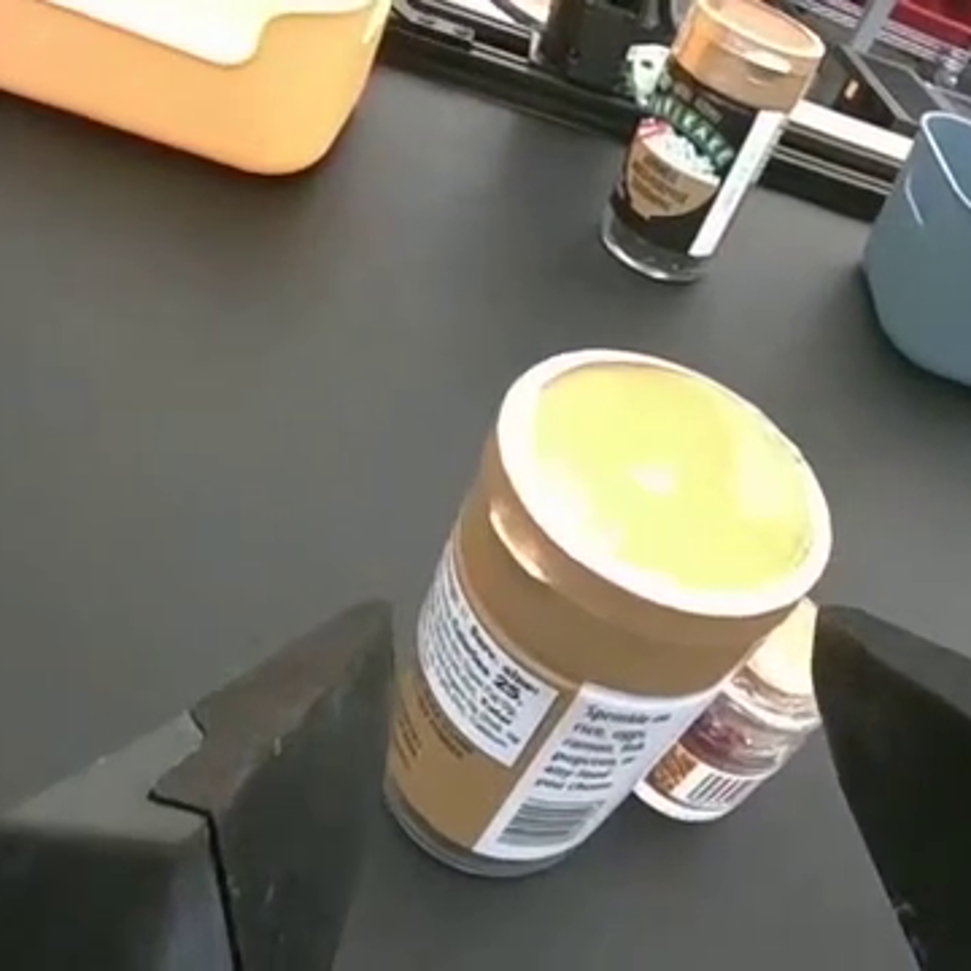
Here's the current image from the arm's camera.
Edge to edge, the tan-lidded jar @ (600, 648) spans 5.3cm.
Of the tiny pinkish-lidded jar @ (729, 729) and the tan-lidded jar @ (600, 648), the more remote from the camera is the tiny pinkish-lidded jar.
